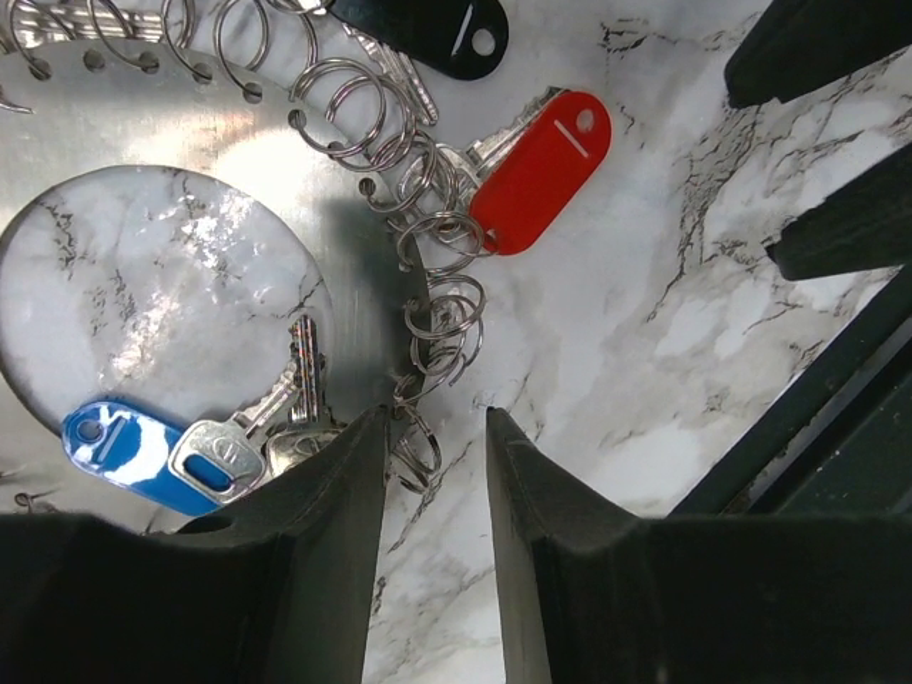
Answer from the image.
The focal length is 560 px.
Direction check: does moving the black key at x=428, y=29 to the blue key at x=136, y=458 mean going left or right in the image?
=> left
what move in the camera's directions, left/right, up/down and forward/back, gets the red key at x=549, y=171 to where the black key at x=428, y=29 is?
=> left 32 mm, up 30 mm and back 16 mm
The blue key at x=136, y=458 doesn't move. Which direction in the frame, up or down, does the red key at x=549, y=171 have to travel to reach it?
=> down
